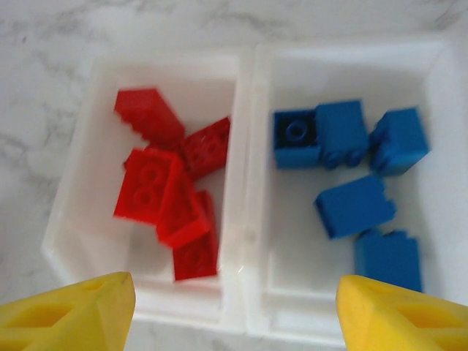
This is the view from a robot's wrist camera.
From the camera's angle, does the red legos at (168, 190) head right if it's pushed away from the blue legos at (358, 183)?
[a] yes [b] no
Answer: b
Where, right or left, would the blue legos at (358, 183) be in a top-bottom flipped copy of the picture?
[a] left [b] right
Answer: b
